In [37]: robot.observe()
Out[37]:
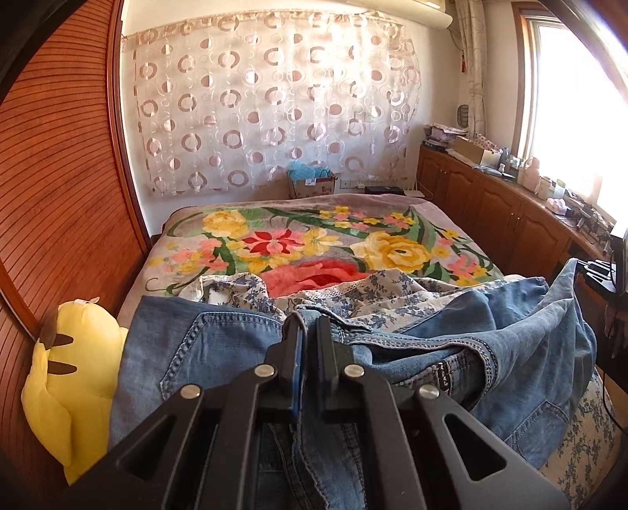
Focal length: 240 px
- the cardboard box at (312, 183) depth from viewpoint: 1.65 meters
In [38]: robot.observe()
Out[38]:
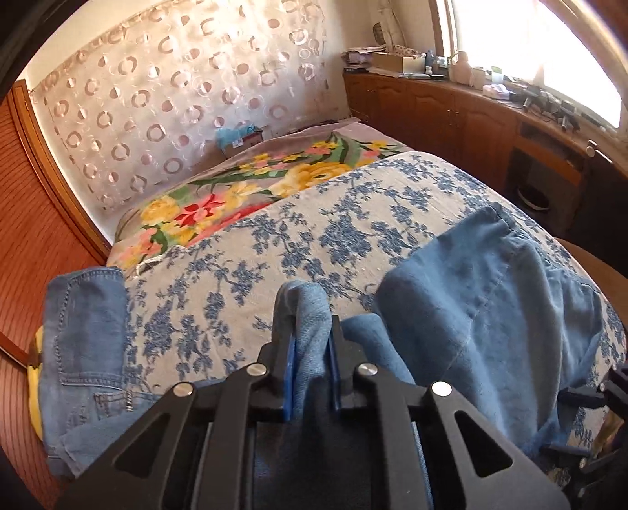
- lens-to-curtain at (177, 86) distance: 1.17 meters
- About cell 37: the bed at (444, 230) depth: 1.05 meters
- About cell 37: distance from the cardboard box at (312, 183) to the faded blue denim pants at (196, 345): 1.60 meters
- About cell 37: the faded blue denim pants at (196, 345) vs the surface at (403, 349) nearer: the surface at (403, 349)
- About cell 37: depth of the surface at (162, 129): 1.32 meters
